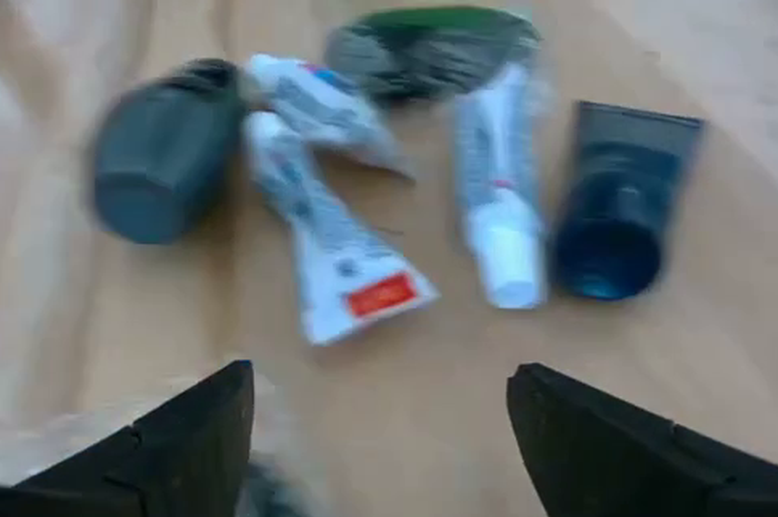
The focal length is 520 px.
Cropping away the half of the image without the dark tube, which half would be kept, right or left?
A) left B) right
B
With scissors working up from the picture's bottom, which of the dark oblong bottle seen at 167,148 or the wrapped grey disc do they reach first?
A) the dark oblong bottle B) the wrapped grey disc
A
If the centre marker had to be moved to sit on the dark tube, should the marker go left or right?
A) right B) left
A
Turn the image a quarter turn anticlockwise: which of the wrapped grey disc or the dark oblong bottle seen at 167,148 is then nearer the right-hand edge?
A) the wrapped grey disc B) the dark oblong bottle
B
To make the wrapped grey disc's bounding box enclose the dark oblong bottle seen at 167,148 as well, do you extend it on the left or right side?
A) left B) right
A
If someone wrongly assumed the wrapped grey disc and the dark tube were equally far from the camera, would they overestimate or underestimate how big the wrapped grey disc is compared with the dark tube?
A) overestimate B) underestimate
B
